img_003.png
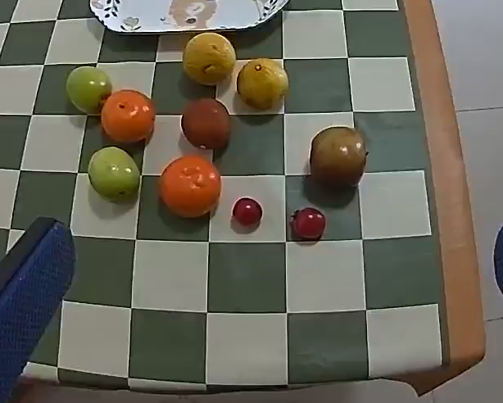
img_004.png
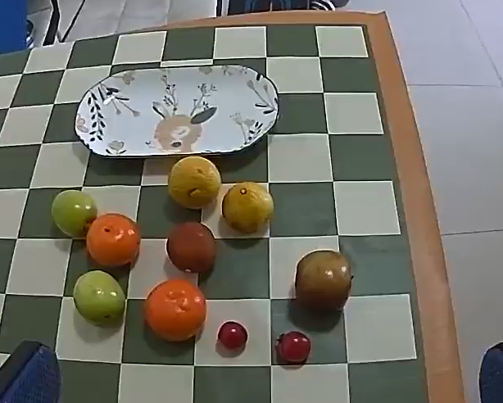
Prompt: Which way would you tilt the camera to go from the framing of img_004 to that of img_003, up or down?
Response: Down

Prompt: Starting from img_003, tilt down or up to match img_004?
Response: Up

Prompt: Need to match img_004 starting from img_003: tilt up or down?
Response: Up

